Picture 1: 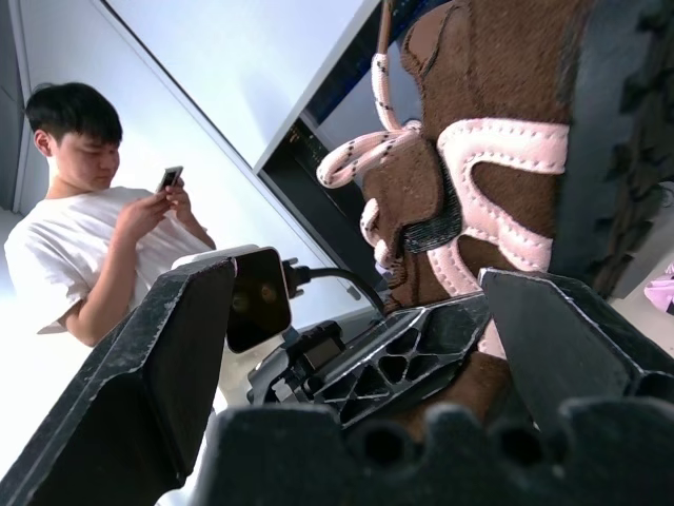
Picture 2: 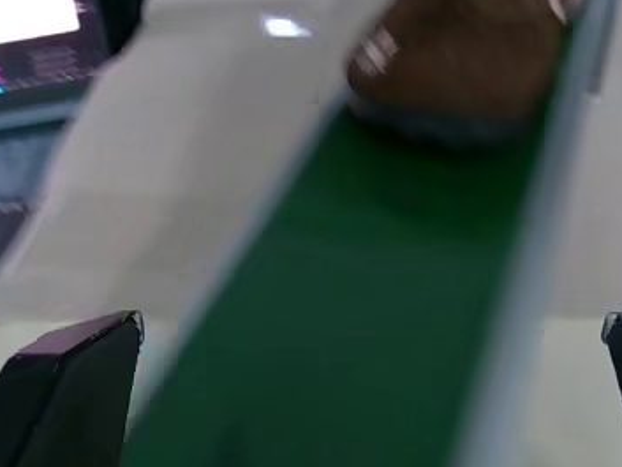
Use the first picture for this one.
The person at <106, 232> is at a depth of 0.929 meters.
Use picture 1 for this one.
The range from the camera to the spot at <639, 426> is 0.049 meters.
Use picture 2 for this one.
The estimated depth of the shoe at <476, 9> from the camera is 0.236 meters.
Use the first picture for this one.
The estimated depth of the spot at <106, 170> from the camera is 0.955 meters.
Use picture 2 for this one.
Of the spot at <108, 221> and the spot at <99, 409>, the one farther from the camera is the spot at <108, 221>.
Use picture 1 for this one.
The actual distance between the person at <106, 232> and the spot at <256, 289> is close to 0.890 meters.
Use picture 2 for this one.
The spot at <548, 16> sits 0.248 meters from the camera.
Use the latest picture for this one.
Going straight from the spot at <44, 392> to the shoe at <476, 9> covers 0.205 meters.
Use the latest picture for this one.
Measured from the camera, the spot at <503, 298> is 0.172 meters away.
